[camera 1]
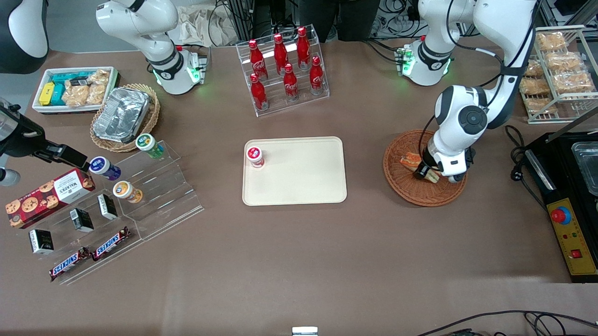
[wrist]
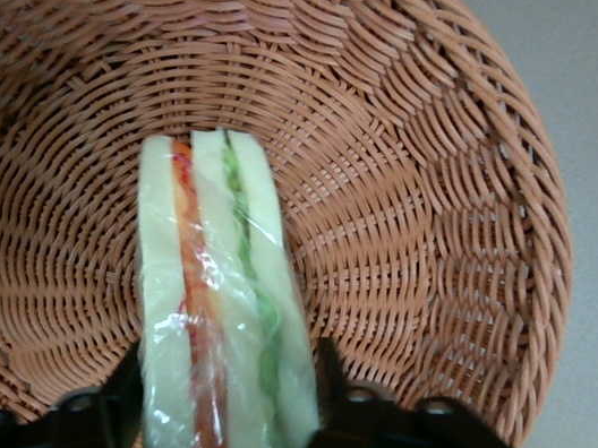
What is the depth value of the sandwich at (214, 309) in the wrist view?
140 mm
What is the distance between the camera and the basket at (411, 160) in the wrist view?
195 mm
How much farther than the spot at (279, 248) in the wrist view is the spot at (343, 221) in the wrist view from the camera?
43 mm
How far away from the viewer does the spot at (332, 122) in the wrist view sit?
191 mm
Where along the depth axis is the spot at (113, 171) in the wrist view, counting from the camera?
196 mm
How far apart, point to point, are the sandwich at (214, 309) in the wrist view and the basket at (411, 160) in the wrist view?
110 mm
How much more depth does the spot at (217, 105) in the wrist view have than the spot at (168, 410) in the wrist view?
61 mm
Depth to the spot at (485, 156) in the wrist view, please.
165 mm
